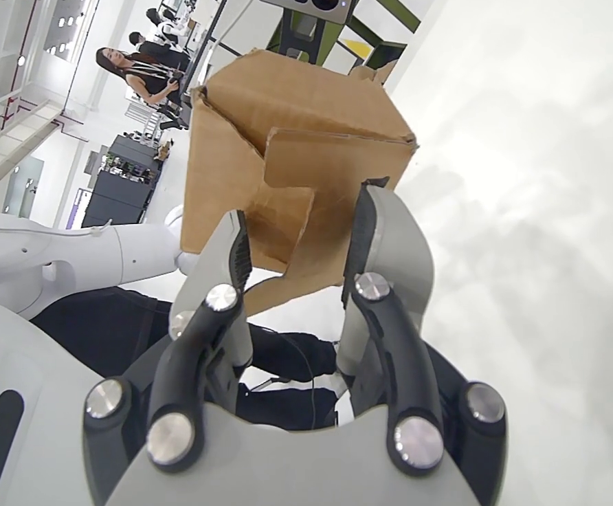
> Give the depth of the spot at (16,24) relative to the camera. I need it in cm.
425.1 cm
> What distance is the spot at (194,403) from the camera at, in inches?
2.6 in
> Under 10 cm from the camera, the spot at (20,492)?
nope
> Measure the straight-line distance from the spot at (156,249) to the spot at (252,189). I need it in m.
0.417 m
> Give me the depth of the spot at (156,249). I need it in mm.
489 mm
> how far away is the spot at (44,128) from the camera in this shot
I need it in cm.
471.3 cm
